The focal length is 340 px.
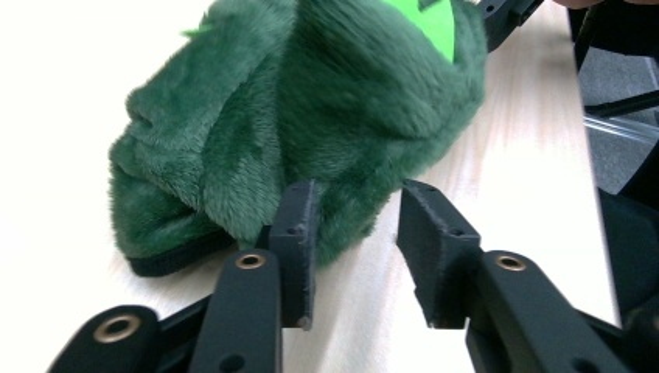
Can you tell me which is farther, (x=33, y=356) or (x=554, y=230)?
(x=554, y=230)

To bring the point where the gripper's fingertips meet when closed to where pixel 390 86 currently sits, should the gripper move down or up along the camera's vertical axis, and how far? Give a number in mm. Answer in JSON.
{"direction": "up", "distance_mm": 40}

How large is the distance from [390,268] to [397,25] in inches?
4.05

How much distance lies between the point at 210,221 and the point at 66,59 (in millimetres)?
173

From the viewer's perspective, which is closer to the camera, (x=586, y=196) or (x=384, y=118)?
(x=384, y=118)

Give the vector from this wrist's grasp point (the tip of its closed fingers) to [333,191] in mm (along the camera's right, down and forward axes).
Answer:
(-8, -5, 16)

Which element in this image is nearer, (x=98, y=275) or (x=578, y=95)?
(x=98, y=275)

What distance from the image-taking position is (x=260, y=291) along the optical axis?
6.1 cm

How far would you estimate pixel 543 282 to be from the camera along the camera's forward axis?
0.063m

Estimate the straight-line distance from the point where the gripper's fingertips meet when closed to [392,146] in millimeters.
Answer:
25

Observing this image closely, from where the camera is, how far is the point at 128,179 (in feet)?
0.470

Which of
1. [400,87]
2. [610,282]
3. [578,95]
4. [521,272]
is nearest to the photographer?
[521,272]

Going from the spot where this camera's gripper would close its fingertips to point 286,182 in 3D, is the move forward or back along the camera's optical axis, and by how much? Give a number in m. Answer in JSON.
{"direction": "forward", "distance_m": 0.024}

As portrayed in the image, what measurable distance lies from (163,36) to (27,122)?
102 millimetres

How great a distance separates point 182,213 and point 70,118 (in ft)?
0.357

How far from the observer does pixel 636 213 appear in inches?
11.62

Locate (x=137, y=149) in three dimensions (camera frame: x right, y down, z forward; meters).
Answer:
(-0.079, -0.015, 0.139)

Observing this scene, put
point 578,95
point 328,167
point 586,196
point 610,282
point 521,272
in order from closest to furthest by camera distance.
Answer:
point 521,272
point 328,167
point 610,282
point 586,196
point 578,95

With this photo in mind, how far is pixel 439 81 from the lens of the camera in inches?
4.28

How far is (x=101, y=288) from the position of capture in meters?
0.141

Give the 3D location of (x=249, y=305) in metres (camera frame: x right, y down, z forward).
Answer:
(-0.014, 0.020, 0.058)

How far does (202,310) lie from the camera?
2.59 inches

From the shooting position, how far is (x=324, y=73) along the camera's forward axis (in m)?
0.115

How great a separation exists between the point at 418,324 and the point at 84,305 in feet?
0.456

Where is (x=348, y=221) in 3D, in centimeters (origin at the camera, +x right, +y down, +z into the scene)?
(0.7, 1.3, 12.7)

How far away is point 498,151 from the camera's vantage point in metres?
0.202
